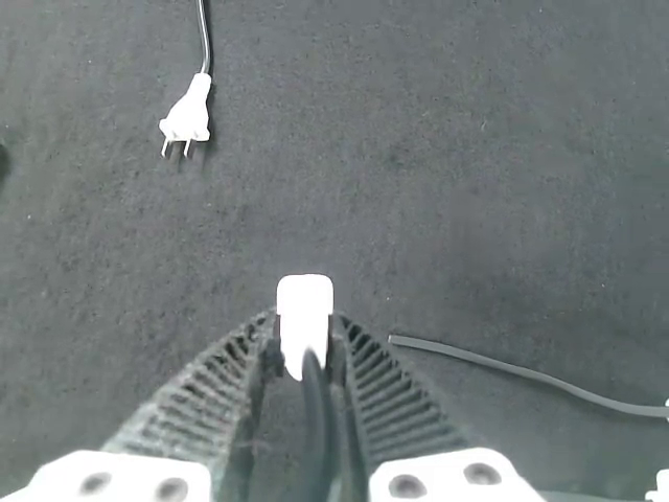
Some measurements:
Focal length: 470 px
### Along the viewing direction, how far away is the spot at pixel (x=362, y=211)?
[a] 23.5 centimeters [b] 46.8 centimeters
a

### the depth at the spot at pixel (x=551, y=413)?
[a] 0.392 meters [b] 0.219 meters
b

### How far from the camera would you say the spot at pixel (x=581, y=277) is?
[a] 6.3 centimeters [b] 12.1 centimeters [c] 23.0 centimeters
c

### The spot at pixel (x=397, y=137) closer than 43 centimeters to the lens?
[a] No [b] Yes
b

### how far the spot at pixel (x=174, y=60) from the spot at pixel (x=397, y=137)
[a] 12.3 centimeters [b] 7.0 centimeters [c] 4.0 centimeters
a

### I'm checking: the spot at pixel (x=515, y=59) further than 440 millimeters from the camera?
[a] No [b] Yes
a

